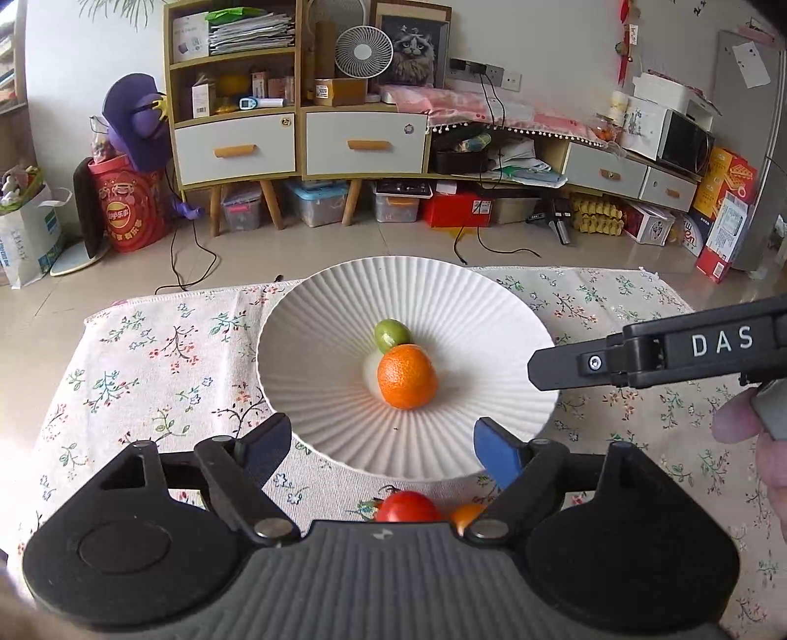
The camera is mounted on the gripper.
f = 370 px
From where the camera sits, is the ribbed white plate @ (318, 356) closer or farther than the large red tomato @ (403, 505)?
farther
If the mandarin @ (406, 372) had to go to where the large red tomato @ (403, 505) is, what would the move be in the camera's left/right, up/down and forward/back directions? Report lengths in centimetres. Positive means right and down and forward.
-0.4, 6.2, -5.3
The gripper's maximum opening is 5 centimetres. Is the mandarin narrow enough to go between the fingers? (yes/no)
yes
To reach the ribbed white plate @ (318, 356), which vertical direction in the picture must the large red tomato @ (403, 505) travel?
up
